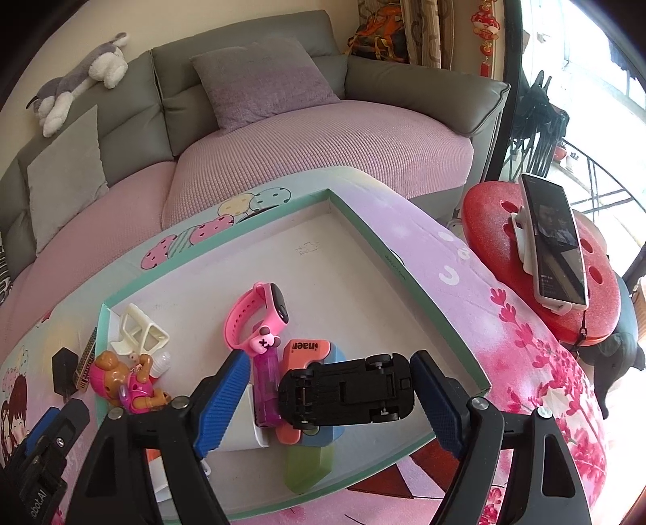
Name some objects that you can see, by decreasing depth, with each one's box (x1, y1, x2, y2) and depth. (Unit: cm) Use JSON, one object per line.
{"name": "white shallow box", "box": [97, 190, 490, 519], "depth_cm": 21.0}
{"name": "white plastic toy chair", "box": [111, 304, 169, 356], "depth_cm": 18.3}
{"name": "purple plastic tube", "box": [252, 347, 282, 428], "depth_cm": 15.2}
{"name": "pink wristwatch", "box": [224, 282, 289, 357], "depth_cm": 15.1}
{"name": "green toy block", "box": [284, 444, 334, 494], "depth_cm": 11.9}

